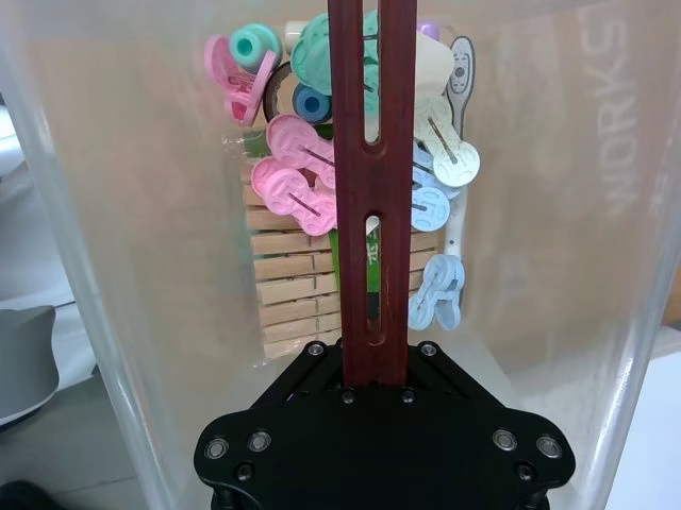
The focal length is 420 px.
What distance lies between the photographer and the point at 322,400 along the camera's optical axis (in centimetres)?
12.4

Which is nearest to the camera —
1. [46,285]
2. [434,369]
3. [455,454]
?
[455,454]

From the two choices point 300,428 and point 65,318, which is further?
point 65,318

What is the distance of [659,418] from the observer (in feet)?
1.33

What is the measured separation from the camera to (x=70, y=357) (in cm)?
65.1

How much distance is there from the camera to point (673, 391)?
401 mm

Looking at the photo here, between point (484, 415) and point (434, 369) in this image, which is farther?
point (434, 369)

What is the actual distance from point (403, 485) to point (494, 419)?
0.110ft

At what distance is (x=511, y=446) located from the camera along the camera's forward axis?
108 millimetres

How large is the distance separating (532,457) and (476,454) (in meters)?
0.01

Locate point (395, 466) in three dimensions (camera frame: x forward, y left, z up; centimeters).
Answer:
(10.4, -1.4, -5.3)

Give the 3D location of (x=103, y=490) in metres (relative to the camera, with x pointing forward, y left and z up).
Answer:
(0.992, 0.563, -0.564)

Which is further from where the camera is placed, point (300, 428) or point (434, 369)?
point (434, 369)

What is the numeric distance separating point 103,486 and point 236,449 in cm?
114.6

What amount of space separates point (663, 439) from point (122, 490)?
1.09m

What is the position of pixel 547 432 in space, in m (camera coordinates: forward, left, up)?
(0.111, -0.056, -0.048)

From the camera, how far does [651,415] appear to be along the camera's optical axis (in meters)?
0.41

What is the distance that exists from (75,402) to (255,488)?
106.0cm

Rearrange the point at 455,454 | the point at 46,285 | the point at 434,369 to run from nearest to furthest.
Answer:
1. the point at 455,454
2. the point at 434,369
3. the point at 46,285

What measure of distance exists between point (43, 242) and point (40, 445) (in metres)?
0.73

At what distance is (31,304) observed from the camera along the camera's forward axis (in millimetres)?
503

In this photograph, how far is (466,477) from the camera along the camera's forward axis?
10.1 centimetres

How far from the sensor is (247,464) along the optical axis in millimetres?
108
